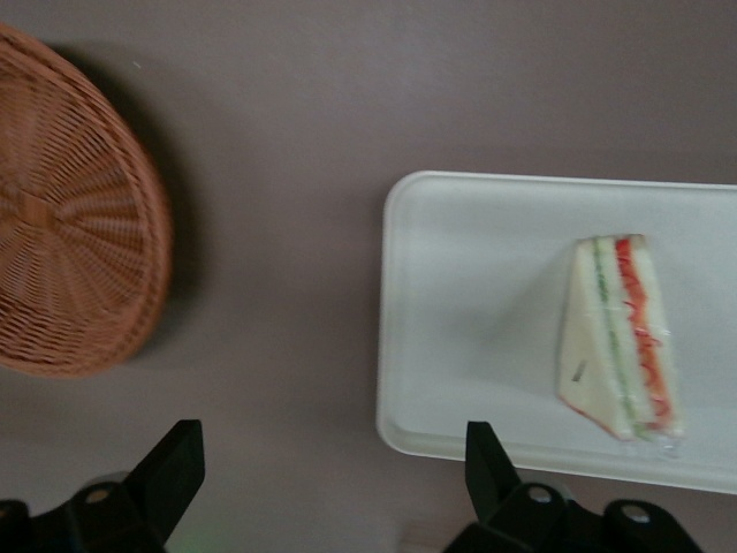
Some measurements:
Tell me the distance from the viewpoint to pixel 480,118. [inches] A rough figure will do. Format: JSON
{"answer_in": 13}
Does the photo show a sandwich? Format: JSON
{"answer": true}
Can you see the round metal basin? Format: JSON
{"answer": false}
